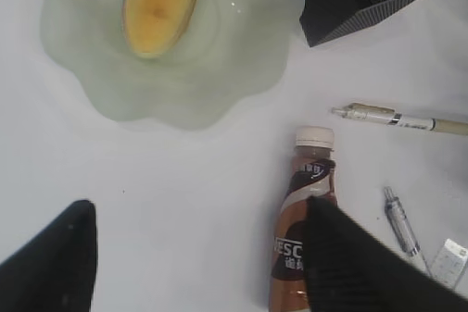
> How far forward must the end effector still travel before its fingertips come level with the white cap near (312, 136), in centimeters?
25.1 cm from the fingertips.
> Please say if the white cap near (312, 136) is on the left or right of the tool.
My answer: right.
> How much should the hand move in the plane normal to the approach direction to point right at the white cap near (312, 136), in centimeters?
Shift 9.8 cm right and 8.5 cm down.
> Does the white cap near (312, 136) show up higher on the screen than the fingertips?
Yes.
